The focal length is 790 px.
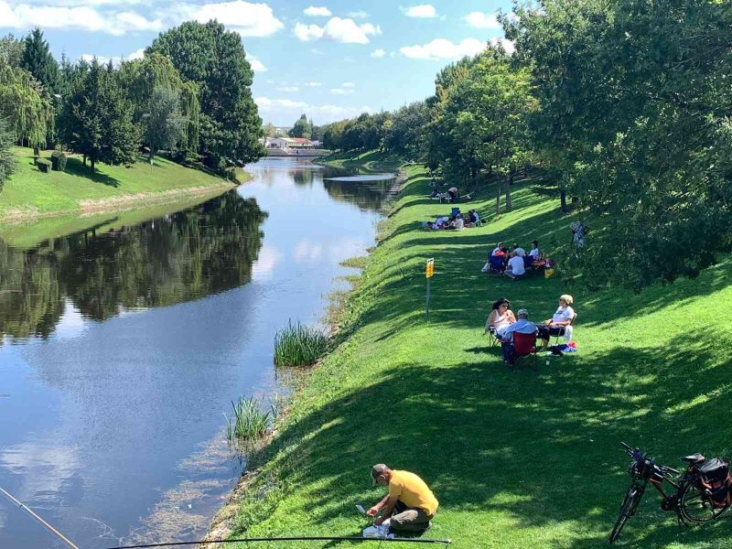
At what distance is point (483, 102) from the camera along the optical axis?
162 ft

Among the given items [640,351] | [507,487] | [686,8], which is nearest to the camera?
[507,487]

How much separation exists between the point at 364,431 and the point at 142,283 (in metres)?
25.0

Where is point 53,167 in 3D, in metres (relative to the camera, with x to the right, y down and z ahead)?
(-28.74, -9.80, 72.44)

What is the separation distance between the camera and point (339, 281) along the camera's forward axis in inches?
1480

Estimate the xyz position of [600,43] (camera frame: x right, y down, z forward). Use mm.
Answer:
(4403, -4334, 14773)

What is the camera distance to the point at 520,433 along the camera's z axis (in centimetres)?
1330

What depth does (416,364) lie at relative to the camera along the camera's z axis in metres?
17.8

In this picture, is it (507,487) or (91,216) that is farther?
(91,216)

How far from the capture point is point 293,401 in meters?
20.1

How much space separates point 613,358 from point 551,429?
157 inches

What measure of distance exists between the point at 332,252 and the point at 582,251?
32683 mm

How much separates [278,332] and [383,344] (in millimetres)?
7076

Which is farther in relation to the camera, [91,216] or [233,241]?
[91,216]

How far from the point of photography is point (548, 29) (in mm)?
17266

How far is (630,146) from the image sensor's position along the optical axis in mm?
14930

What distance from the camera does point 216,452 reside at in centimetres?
1723

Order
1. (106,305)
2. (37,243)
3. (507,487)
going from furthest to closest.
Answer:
(37,243)
(106,305)
(507,487)

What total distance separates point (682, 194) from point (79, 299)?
2624 cm

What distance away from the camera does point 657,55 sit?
13.6 meters

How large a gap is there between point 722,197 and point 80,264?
35451mm

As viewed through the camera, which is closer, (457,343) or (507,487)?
(507,487)

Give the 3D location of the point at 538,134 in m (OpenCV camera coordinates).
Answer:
(3.70, -2.99, 16.88)
